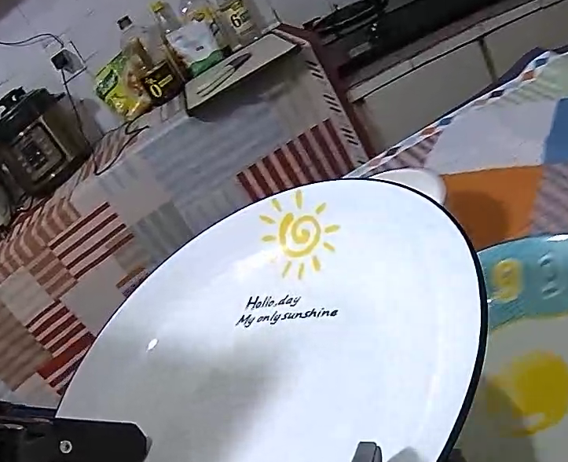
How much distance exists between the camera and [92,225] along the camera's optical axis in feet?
4.255

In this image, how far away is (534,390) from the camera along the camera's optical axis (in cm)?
28.0

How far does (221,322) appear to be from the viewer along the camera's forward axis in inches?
9.42

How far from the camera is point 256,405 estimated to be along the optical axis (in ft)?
0.657

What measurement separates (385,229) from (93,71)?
1553mm

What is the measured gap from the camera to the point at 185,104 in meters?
1.319

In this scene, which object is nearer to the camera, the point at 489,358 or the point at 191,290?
the point at 191,290

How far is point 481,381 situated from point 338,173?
1.090m

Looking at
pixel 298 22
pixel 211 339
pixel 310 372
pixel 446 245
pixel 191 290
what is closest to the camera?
pixel 446 245

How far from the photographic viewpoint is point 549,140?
483 mm

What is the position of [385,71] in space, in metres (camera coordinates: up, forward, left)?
(0.372, 1.304, -0.219)

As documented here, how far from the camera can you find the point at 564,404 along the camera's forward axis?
10.37 inches

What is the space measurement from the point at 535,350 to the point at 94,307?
4.057 feet

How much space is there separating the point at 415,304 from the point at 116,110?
155.7 centimetres

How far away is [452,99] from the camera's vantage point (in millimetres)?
1355

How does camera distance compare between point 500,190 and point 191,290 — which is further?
point 500,190

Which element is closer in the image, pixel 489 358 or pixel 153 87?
pixel 489 358

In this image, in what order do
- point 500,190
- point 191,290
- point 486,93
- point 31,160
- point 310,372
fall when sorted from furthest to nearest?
point 31,160, point 486,93, point 500,190, point 191,290, point 310,372

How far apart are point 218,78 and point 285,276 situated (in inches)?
46.27

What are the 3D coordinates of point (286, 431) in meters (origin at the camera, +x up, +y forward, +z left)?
(-0.065, 0.183, 0.000)

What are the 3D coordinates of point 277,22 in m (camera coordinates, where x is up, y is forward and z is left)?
(0.600, 1.616, 0.038)

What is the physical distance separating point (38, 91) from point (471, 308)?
1532mm

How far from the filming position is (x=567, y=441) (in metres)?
0.245
